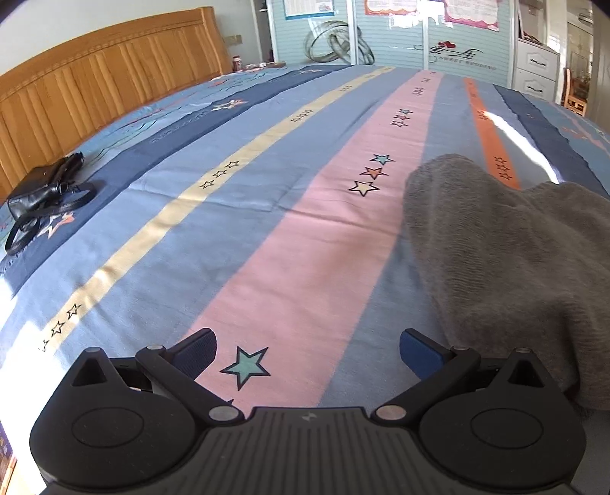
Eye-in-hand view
the spot at pixel (207, 257)/the spot at pixel (443, 36) closer to camera	the spot at pixel (207, 257)
the spot at pixel (288, 395)/the wardrobe door located at (431, 41) closer to camera	the spot at pixel (288, 395)
the spot at pixel (179, 357)/the spot at pixel (217, 59) closer to camera	the spot at pixel (179, 357)
the decal located at (457, 57)/the spot at pixel (371, 70) closer to camera	the spot at pixel (371, 70)
the spot at pixel (522, 353) camera depth	7.9 cm
the spot at pixel (443, 36) ↔ the spot at pixel (217, 59) distance	166.4 cm
